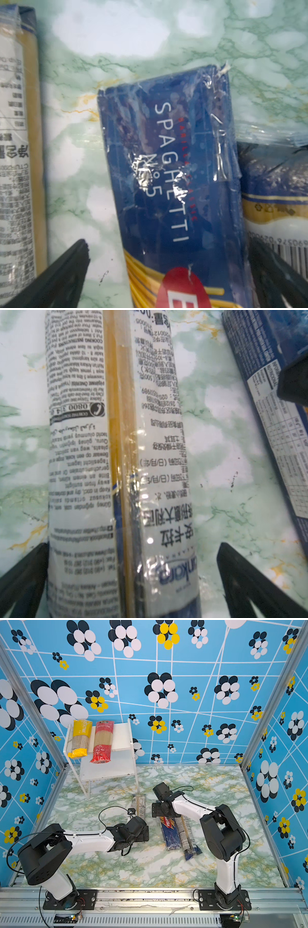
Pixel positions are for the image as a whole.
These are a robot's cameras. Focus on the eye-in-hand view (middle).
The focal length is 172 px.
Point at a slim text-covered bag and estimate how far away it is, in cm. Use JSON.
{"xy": [83, 443], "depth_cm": 8.0}
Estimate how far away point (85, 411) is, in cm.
8.3
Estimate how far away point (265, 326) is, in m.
0.12
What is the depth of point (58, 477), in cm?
8.1
